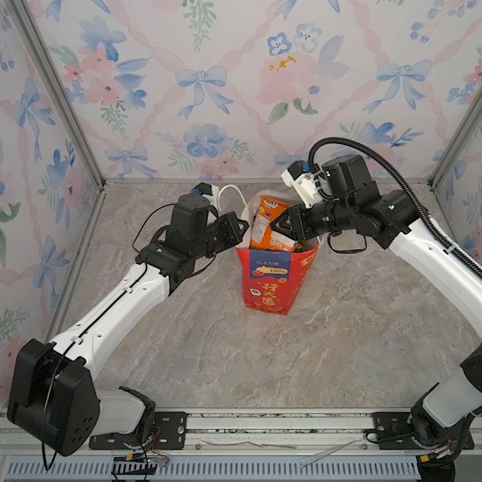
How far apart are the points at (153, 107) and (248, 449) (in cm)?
91.7
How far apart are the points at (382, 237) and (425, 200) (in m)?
0.763
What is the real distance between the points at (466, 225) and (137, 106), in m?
1.068
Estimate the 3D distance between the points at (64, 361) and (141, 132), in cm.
83.8
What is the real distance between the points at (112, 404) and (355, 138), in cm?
98.6
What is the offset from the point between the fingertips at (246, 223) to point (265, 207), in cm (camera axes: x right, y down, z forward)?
4.3, -3.5, -0.7
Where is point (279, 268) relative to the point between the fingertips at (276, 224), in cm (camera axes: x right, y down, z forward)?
0.9, 9.6, 2.3
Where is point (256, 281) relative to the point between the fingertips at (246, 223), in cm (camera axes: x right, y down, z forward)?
2.2, 13.4, 0.4
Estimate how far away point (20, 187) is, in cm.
85.2
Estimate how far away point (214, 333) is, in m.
0.890
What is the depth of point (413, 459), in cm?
72.8
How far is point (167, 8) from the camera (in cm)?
84.8
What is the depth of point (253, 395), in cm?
80.6
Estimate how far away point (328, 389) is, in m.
0.814
